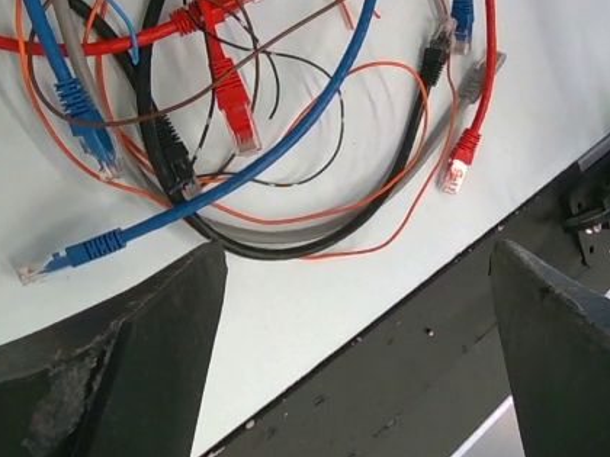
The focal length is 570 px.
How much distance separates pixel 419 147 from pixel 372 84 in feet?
0.15

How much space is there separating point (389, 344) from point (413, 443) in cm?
7.2

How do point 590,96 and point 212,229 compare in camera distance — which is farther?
point 590,96

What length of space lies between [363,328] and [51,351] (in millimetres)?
278

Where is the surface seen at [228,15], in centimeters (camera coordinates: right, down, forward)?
(-3.5, -9.9, 26.1)

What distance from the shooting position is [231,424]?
0.31 metres

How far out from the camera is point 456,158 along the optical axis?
35.4 cm

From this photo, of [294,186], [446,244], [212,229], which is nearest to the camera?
[212,229]

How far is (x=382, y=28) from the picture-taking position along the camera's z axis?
12.88 inches

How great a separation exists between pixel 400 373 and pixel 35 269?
0.22 meters

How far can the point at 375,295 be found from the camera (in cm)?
35.0

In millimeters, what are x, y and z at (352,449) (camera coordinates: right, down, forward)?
(29, 133, 352)

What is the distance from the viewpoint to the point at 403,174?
0.33 m

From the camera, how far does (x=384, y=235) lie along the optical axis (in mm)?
347

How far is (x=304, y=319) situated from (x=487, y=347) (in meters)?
0.15

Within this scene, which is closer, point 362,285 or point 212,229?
point 212,229

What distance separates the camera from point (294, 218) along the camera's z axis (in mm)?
316

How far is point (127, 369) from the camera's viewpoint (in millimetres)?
93

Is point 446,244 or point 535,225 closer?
point 446,244

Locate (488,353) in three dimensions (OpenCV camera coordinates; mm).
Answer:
(131, 89, 400)

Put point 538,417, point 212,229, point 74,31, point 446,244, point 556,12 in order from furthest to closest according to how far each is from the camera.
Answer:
point 556,12, point 446,244, point 212,229, point 74,31, point 538,417

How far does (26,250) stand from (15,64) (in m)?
0.08

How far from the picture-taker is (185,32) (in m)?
0.26
